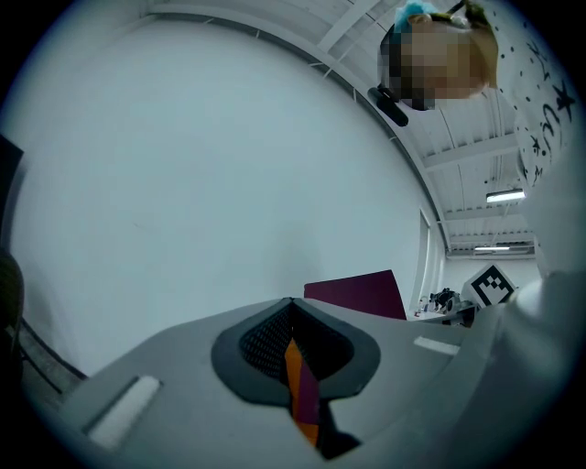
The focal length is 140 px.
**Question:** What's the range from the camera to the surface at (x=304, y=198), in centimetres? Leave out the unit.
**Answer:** 62.4

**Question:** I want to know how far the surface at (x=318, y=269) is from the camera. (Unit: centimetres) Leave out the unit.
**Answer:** 63.7

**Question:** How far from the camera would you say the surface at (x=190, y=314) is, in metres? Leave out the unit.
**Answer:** 0.377

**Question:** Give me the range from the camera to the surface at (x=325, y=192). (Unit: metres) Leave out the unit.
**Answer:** 0.686

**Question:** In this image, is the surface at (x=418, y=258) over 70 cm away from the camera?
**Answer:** Yes.

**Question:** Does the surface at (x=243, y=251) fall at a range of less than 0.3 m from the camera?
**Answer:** No.

